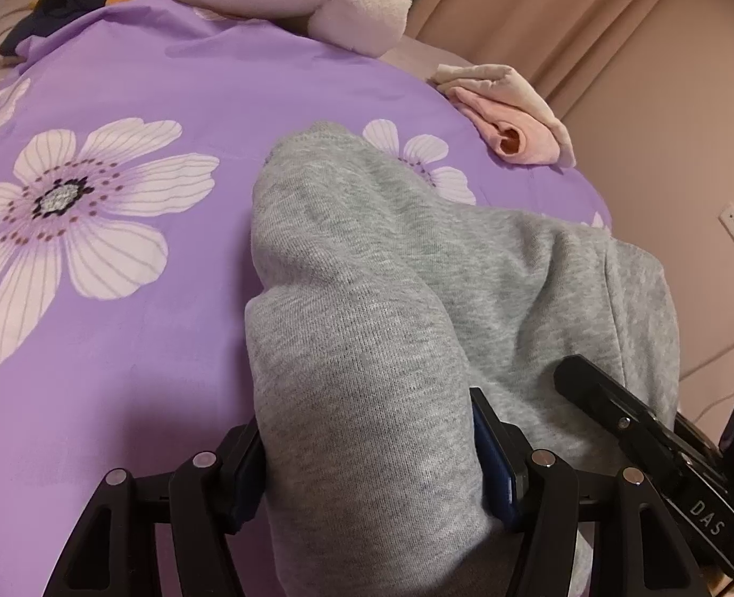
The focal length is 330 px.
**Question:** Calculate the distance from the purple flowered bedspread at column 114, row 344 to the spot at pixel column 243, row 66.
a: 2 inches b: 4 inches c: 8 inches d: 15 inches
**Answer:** d: 15 inches

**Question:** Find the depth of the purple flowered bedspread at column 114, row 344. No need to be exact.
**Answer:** 5 inches.

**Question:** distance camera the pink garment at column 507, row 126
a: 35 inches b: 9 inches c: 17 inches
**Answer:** c: 17 inches

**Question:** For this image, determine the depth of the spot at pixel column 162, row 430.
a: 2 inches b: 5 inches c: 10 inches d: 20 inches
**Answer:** b: 5 inches

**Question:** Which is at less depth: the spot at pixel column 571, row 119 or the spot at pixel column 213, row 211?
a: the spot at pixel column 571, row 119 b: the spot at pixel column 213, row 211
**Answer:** b: the spot at pixel column 213, row 211

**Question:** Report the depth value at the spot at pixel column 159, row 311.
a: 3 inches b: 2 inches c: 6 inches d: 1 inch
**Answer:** c: 6 inches

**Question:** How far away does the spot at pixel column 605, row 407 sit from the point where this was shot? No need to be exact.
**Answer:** 4 inches.

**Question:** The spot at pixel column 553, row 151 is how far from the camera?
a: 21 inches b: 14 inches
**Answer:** a: 21 inches

